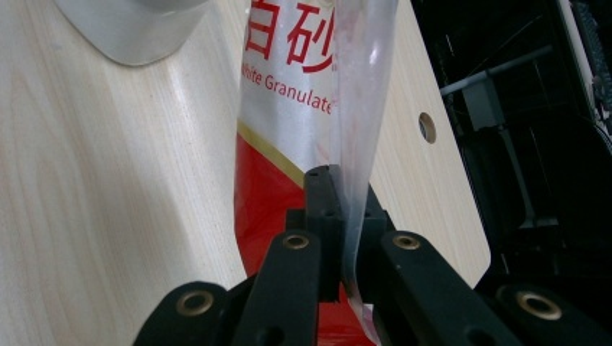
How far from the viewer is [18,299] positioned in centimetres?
15.5

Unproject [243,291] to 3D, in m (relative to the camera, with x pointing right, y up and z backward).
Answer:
(-0.012, -0.024, -0.063)

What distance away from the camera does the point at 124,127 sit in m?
0.203

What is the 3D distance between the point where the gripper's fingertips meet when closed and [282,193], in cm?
2.3

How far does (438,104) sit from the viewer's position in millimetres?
515

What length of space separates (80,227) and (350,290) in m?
0.169

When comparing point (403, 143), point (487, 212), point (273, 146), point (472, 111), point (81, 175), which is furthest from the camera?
point (472, 111)

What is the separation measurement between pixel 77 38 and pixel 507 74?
169.7 centimetres

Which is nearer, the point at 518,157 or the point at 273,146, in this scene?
the point at 273,146

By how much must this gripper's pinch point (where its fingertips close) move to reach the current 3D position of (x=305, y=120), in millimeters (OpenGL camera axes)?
(-9, 26, -2)

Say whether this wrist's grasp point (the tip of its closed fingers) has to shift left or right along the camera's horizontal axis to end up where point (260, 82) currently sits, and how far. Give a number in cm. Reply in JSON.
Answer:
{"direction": "left", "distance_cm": 2.6}

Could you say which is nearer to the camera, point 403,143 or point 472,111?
point 403,143

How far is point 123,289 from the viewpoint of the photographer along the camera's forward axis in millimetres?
184

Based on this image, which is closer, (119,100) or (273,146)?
(273,146)

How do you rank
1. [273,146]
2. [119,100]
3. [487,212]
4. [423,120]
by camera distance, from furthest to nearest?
[487,212]
[423,120]
[119,100]
[273,146]

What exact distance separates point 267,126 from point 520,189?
1607 mm

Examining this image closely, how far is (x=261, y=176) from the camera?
12.8 centimetres

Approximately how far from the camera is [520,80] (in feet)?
4.738

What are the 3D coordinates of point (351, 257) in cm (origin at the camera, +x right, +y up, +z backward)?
(1.1, -2.1, -7.8)

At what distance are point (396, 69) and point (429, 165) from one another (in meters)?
0.144

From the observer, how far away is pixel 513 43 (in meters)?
1.472

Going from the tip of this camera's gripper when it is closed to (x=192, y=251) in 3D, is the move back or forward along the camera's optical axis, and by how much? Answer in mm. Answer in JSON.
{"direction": "forward", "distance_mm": 102}

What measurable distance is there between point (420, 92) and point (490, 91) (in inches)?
49.70

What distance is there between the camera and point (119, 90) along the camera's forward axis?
0.206 metres

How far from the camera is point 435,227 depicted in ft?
1.403

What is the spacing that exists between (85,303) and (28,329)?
2.4 centimetres

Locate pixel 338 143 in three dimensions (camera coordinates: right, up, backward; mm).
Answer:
(9, 8, -90)
